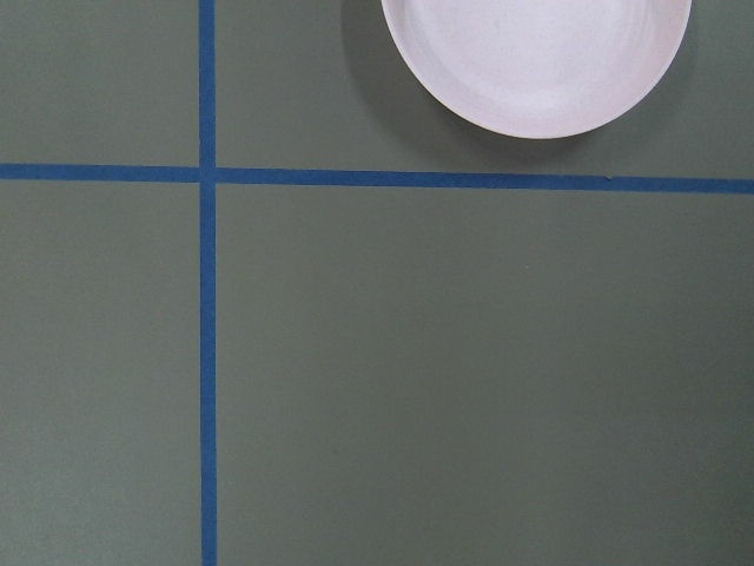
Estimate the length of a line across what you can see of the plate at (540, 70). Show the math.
True span ≈ 16.3 cm
Edge pixels: (410, 69), (667, 69)
Span in pixels = 667 - 410 = 257 px
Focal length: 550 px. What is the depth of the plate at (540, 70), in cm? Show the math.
Depth = focal length * true span / span in pixels = 550 * 16.3 / 257 = 34.9 cm
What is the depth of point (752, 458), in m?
0.392
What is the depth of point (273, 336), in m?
0.363
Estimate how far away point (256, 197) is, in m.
0.357
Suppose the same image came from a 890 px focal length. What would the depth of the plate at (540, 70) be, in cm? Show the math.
Depth = focal length * true span / span in pixels = 890 * 16.3 / 257 = 56.4 cm
